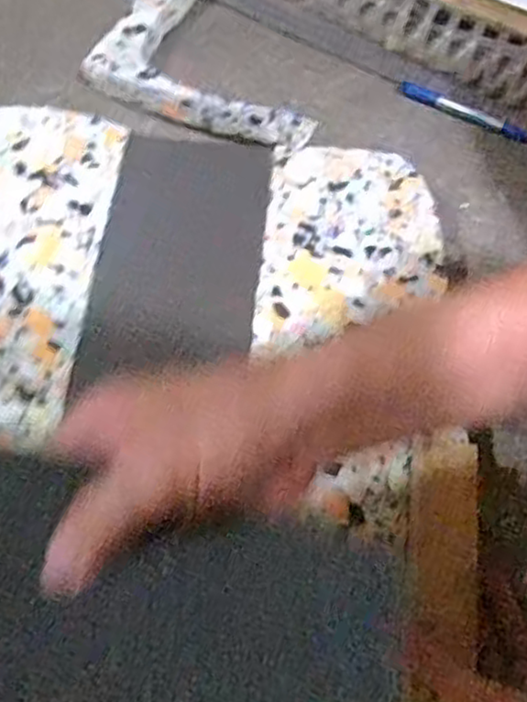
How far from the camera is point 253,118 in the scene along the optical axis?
2.011 ft

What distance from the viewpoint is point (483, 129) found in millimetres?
676

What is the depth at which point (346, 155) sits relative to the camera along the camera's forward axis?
1.962 ft

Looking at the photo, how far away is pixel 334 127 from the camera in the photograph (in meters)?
0.68

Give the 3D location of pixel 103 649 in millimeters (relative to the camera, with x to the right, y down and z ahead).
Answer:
(-110, 203, 489)

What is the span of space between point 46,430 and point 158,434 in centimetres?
27.1

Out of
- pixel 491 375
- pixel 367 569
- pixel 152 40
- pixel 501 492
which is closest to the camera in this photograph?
pixel 491 375

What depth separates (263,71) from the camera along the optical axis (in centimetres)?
70.4

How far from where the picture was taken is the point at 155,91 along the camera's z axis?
0.64m

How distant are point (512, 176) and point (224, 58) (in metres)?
0.32

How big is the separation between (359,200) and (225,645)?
0.36 metres

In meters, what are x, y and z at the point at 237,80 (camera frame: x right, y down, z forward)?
(-0.027, -0.283, 0.703)

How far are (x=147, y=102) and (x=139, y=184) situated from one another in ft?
0.42

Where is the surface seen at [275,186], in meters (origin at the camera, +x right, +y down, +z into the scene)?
(0.010, -0.142, 0.587)

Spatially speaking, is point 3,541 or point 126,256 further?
point 126,256

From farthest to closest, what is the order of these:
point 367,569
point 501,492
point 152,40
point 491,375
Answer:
1. point 152,40
2. point 501,492
3. point 367,569
4. point 491,375

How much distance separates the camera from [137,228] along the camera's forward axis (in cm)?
56.5

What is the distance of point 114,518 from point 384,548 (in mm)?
272

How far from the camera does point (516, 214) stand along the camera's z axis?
63.8 cm

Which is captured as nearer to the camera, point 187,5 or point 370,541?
point 370,541

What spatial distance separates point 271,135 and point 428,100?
0.18 meters

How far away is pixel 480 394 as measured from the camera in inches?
11.05

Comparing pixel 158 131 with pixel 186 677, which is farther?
pixel 158 131
